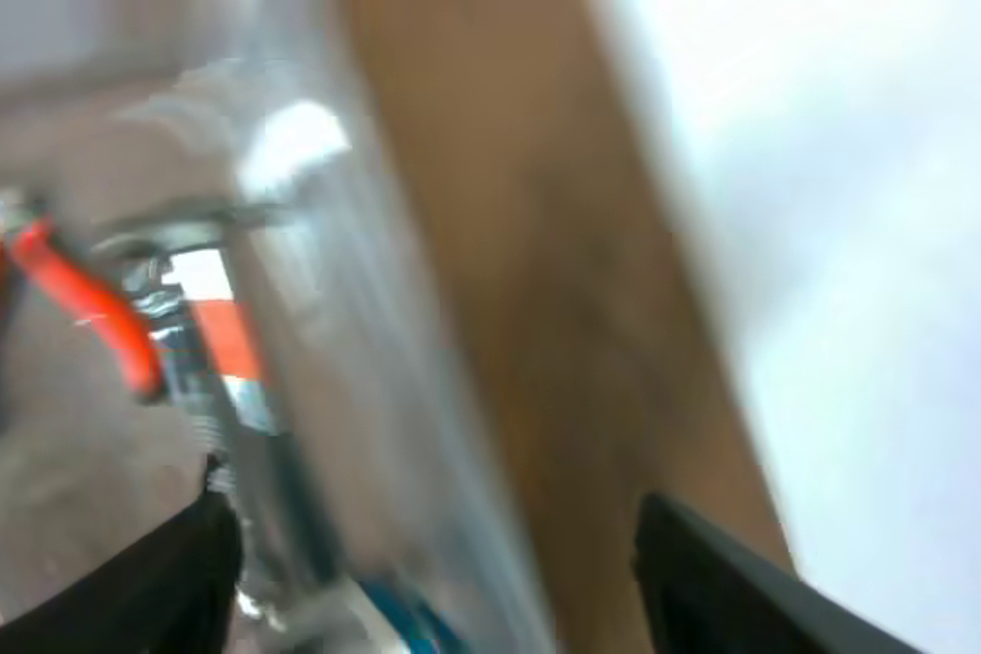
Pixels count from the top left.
How far must the jaws travel forward to reach the level of the pliers @ (88, 298)?
a: 3.5 cm b: 7.4 cm c: 34.1 cm d: 15.9 cm

d

The gripper needs to line up with the pliers @ (88, 298); what side-to-side move does that take?
a: left 14.9 cm b: right 14.9 cm

a

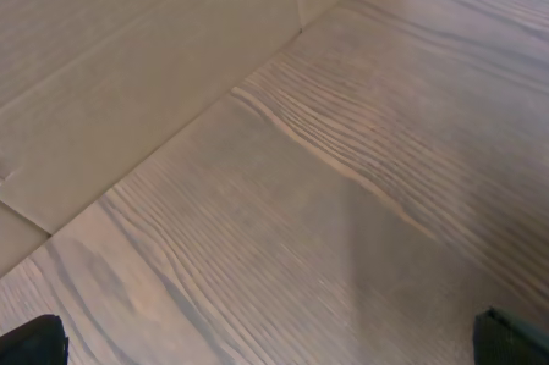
How far must the jaws travel forward to reach the level of the brown cardboard sheet @ (47, 79)?
a: 3.8 cm b: 13.8 cm c: 26.4 cm d: 7.3 cm

c

The gripper needs to line up with the brown cardboard sheet @ (47, 79); what side-to-side move does that take?
a: right 19.5 cm b: left 19.5 cm

b

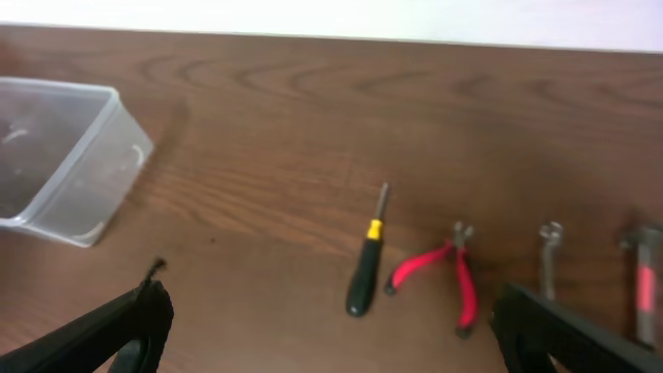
How far must the jaws travel forward to reach the level of the wrench @ (549, 260)?
a: 79.8 cm b: 164.6 cm c: 18.7 cm d: 38.6 cm

c

The gripper needs to line up with the hammer @ (644, 282); what side-to-side move does that take?
a: left 27.4 cm b: right 27.4 cm

b

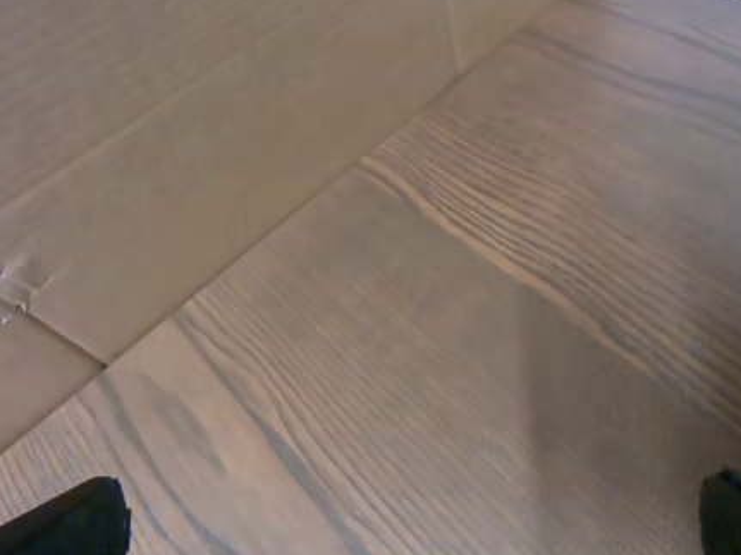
How far must the jaws travel forward to reach the level of the flat brown cardboard sheet @ (134, 146)?
a: 14.5 cm b: 53.3 cm c: 7.6 cm d: 27.8 cm

d

The gripper needs to line up with the flat brown cardboard sheet @ (134, 146); what side-to-side move does that take?
a: left 18.2 cm b: right 18.2 cm

a

